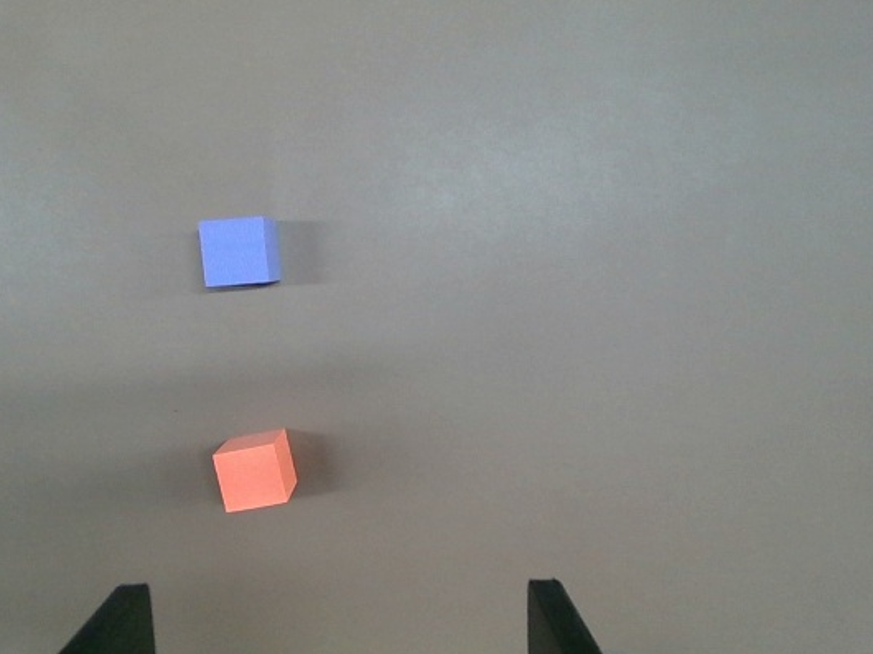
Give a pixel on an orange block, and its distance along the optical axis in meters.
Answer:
(256, 471), 0.62 m
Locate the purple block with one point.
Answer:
(239, 254)
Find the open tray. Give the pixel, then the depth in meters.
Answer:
Not in this picture.
